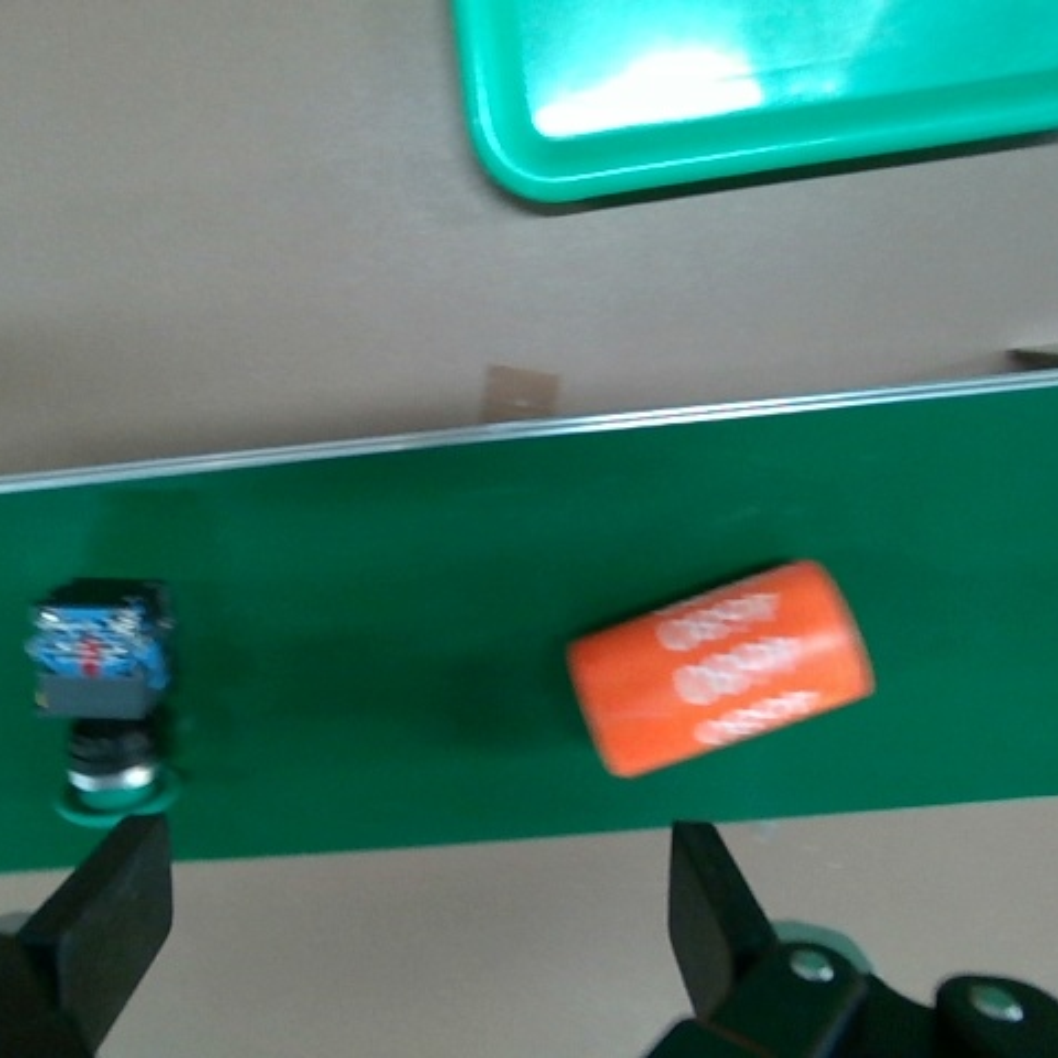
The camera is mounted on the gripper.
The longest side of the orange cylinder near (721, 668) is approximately 9 centimetres.
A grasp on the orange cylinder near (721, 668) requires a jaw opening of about 5 centimetres.
